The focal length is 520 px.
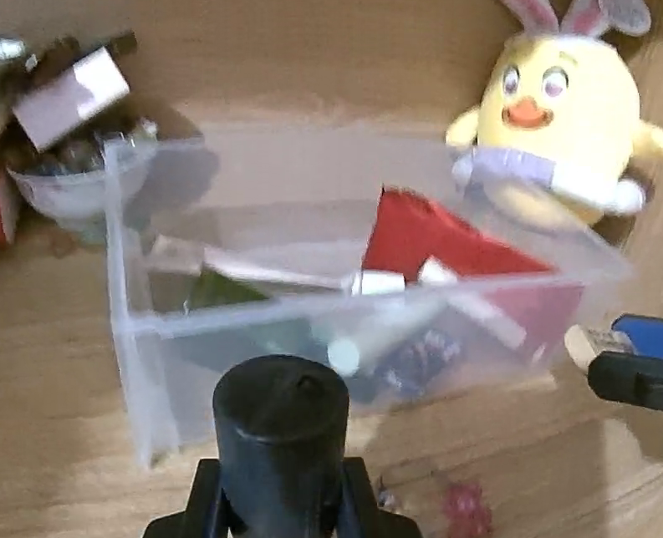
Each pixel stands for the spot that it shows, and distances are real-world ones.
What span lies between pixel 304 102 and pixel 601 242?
0.27 metres

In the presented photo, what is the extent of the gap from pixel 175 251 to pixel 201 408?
124 millimetres

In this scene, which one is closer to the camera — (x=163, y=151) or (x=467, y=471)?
(x=467, y=471)

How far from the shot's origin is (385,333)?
0.659 feet

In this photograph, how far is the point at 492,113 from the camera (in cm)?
42.4

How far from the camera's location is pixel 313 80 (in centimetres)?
42.3

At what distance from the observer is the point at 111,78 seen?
0.29 m

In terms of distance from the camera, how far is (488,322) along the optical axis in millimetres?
224

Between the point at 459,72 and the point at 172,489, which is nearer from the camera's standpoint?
the point at 172,489

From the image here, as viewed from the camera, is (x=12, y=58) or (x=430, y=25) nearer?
(x=12, y=58)

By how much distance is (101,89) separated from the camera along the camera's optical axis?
0.964 feet

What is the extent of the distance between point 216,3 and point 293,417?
36.6 centimetres

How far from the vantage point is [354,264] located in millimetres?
341

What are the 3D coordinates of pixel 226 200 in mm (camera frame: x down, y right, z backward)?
(-43, -64, -313)

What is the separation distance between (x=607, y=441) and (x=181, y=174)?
0.940 ft

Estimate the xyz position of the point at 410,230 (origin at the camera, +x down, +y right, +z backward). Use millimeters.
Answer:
(-23, 45, -292)

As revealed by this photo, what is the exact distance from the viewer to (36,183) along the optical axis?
282 mm

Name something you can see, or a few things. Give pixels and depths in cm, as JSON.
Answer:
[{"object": "dark-capped bottle", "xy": [282, 449], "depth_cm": 8.2}]
